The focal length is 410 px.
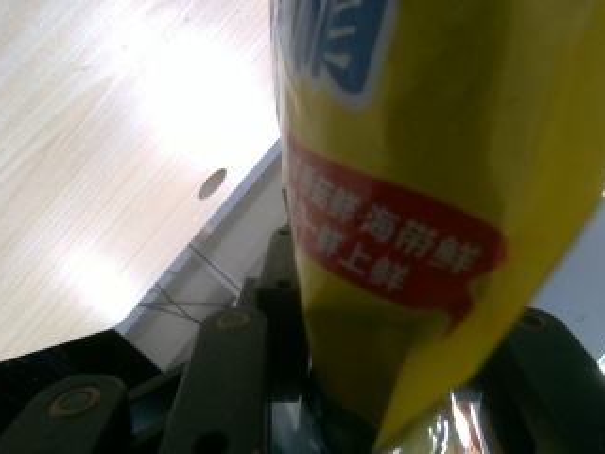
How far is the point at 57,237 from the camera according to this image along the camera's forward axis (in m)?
0.354

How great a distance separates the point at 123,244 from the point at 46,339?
0.438 ft

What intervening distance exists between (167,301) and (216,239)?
1.111ft

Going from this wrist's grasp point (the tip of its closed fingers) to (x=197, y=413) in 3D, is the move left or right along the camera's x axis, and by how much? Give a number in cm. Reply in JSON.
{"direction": "left", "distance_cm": 2.7}

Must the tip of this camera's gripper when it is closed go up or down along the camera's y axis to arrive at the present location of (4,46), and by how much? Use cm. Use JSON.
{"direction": "up", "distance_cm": 9.4}

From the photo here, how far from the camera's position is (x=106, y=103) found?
28.5cm

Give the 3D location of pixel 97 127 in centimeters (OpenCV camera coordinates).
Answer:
(-14.5, -7.0, 29.6)

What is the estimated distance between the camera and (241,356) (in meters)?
0.064

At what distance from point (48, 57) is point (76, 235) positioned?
19.2 centimetres

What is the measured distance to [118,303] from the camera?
57.0 cm

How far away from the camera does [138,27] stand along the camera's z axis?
0.852 feet

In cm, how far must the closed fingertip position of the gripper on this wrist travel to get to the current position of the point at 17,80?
21.3

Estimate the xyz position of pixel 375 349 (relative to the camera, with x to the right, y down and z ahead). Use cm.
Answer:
(1.1, 1.9, 6.3)

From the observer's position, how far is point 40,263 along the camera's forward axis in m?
0.361

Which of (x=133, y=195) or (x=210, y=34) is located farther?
(x=133, y=195)

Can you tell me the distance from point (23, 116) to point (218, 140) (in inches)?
9.62

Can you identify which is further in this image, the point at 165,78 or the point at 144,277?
the point at 144,277

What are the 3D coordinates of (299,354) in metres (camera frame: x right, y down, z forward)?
(0.000, 0.024, 0.078)

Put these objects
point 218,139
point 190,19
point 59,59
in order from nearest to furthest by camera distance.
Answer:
point 59,59
point 190,19
point 218,139

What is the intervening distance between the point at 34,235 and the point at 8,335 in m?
0.133

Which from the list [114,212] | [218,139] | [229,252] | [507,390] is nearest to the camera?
[507,390]

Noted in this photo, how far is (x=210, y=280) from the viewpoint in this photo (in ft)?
5.728

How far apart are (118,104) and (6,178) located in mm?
85

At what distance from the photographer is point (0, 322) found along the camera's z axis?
37.2 cm

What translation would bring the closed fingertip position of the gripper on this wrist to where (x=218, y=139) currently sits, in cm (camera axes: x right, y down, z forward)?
(-10.7, -10.6, 35.5)

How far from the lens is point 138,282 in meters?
0.584

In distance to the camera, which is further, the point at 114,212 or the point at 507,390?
the point at 114,212
